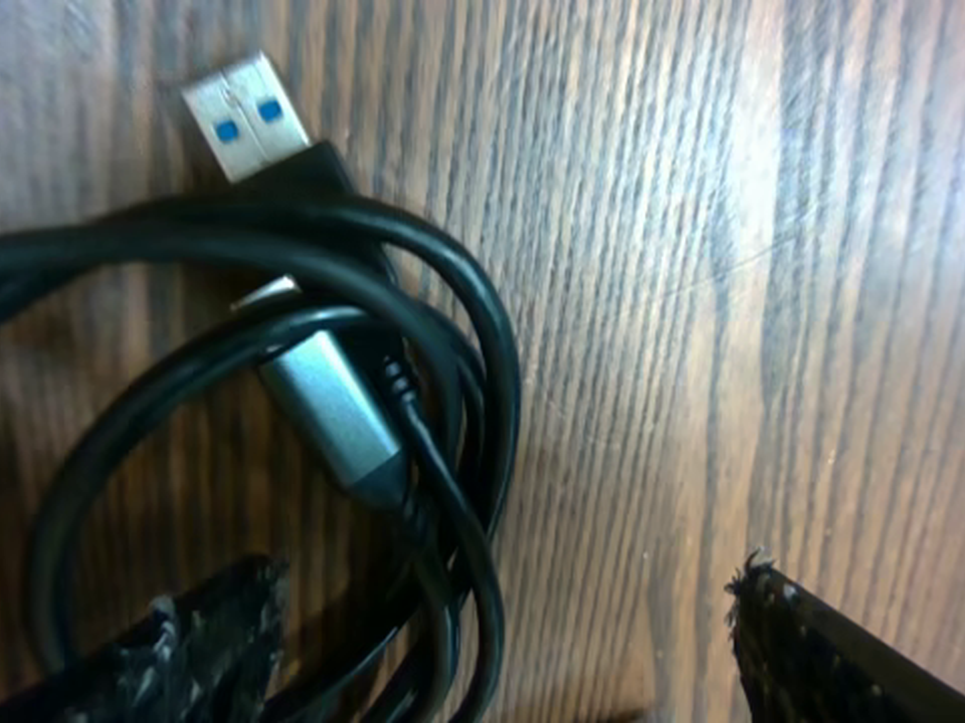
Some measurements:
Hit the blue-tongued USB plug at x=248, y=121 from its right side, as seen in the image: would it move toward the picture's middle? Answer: no
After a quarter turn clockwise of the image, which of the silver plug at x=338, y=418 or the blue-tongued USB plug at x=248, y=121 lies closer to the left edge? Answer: the silver plug
